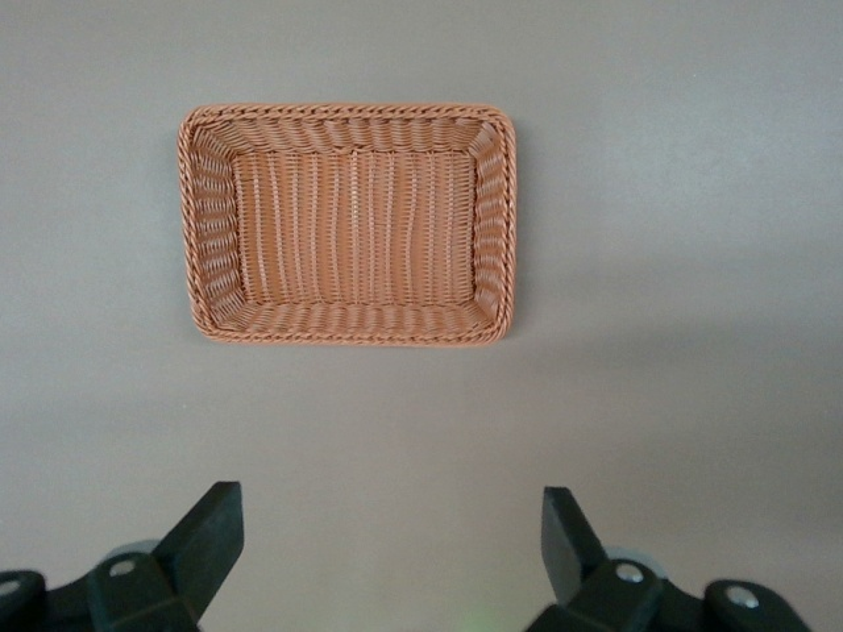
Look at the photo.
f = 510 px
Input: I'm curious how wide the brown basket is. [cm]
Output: 24.4
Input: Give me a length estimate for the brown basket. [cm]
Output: 34.3
